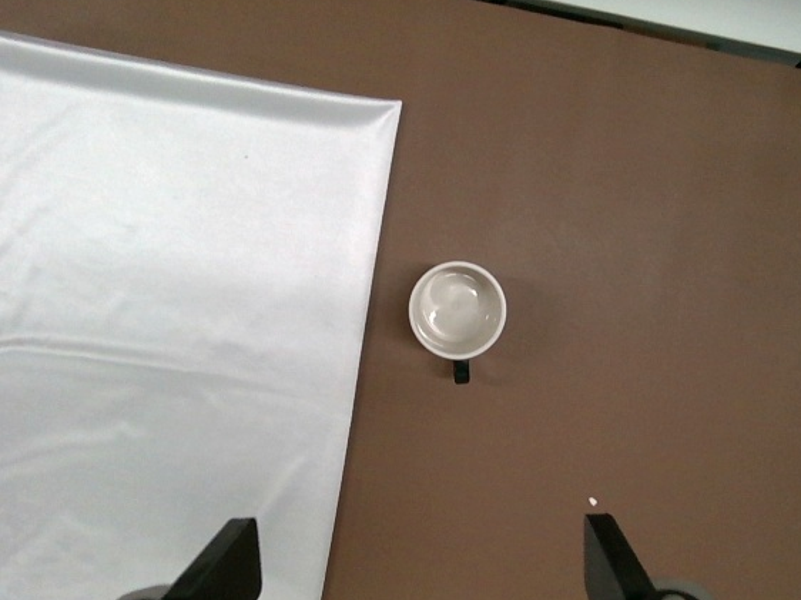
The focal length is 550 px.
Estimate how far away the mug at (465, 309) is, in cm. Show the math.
Actual size ≈ 10.2 cm
Opposite edges: (425, 346), (496, 282)
Size in pixels = √((496 − 425)² + (346 − 282)²) = 96 px
Distance = focal length × actual size ÷ size in pixels = 550 × 10.2 ÷ 96 = 58.4 cm
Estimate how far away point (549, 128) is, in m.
0.61
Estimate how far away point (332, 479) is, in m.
0.63
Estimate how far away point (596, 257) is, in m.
0.62
